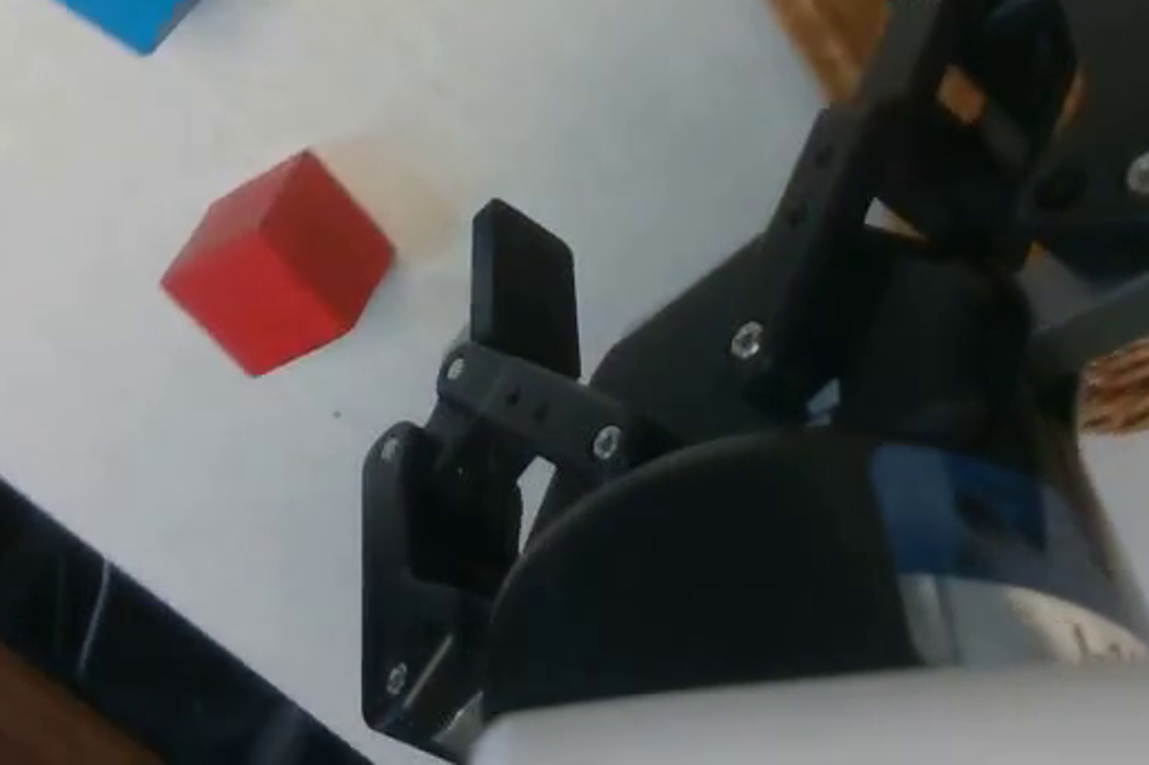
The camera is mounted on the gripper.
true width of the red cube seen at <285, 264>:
2.6in
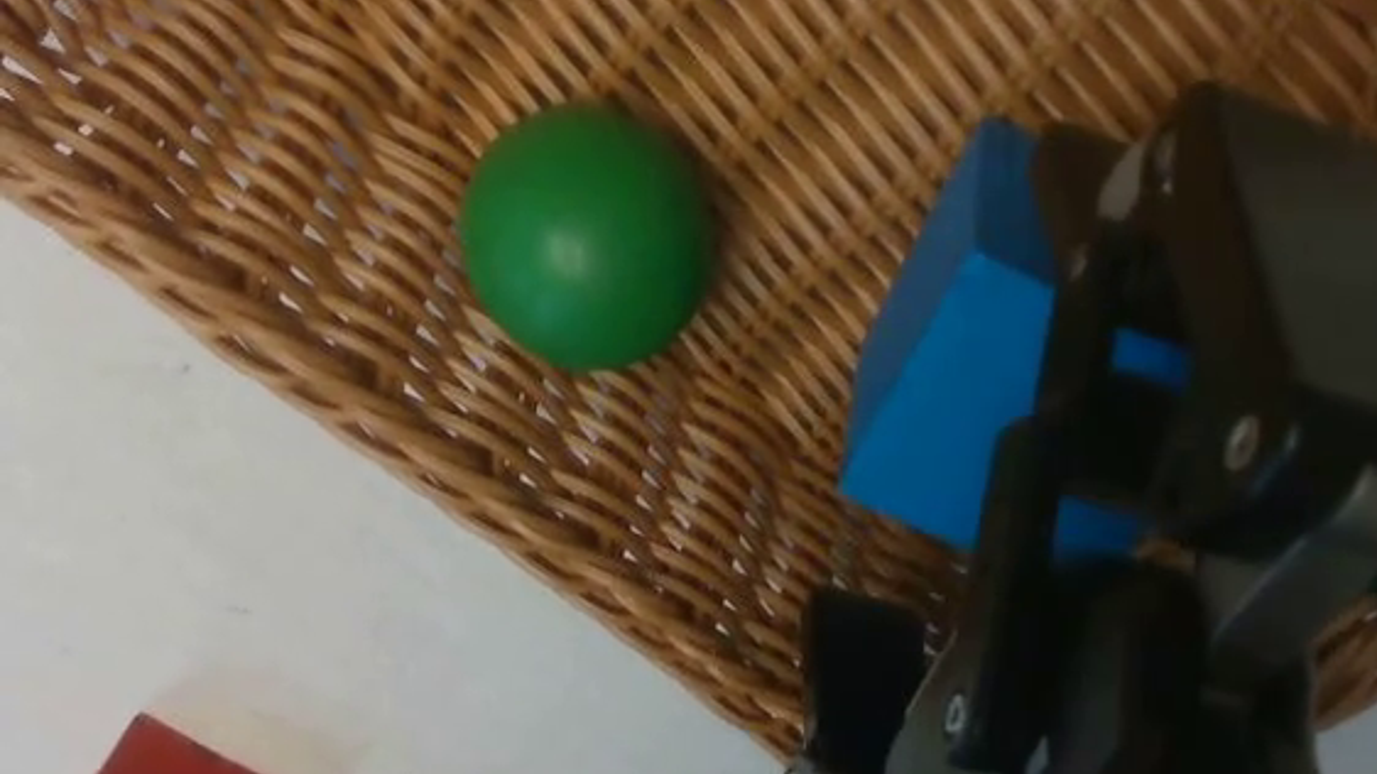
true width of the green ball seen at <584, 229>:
1.7in
